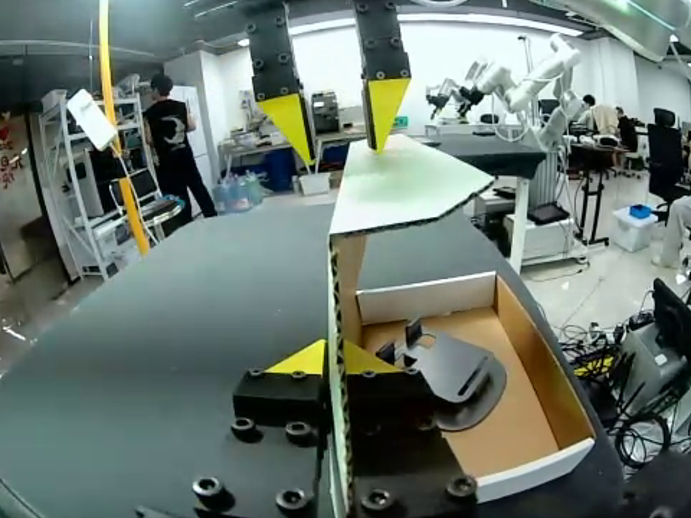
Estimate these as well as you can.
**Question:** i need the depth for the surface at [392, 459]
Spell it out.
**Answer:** Six centimetres

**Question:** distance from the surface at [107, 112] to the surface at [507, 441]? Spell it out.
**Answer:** One hundred twenty-three centimetres

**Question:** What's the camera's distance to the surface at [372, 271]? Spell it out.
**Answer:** Thirty-nine centimetres

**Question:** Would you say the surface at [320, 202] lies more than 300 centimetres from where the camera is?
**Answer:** Yes

